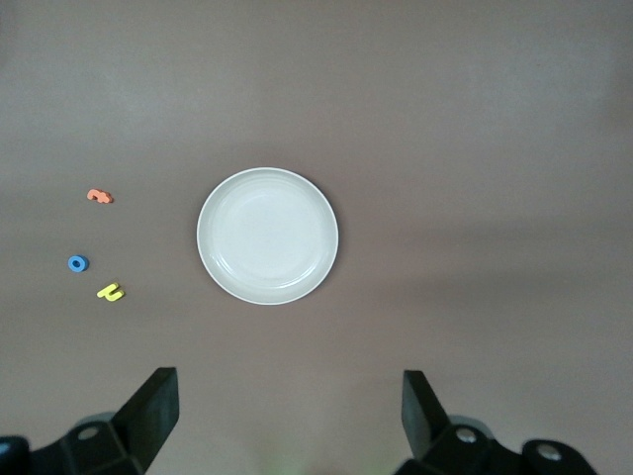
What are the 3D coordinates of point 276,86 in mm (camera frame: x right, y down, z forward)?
(-58, -207, 518)

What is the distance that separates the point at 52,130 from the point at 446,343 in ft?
2.17

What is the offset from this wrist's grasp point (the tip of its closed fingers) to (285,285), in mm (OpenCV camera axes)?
(-40, 10, 412)

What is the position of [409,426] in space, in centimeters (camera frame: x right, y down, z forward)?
(3.2, 6.7, 13.6)

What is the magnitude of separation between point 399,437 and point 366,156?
47.2 centimetres

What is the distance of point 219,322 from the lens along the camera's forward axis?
1.963 ft

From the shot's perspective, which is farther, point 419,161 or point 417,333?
point 417,333

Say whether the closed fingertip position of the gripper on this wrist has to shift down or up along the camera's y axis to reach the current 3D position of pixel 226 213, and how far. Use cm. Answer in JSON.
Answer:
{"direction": "up", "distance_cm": 9.7}

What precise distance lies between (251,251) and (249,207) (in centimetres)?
6.6

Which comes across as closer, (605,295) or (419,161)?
(419,161)

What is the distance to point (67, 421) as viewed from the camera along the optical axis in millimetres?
640

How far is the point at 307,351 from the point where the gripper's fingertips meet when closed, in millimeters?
462

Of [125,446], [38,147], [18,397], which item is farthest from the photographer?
[18,397]

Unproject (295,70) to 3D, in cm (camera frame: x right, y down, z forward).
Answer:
(-3.2, -22.7, 51.4)

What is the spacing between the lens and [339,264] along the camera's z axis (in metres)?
0.58

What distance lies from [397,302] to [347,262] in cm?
10.0

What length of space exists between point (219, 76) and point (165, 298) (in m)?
0.34

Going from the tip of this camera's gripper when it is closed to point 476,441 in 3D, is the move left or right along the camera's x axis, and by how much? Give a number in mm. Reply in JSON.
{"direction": "right", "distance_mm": 53}

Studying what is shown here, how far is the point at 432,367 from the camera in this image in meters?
0.62

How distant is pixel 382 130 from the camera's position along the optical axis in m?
0.53

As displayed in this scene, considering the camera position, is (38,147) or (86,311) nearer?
(38,147)

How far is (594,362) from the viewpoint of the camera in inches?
24.19

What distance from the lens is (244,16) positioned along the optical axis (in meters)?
0.50

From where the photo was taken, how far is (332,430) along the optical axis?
2.113ft

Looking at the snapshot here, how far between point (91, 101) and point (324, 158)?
13.03 inches

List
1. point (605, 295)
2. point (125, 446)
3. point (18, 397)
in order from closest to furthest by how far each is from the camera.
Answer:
point (125, 446)
point (605, 295)
point (18, 397)

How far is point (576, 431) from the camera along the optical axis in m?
0.64
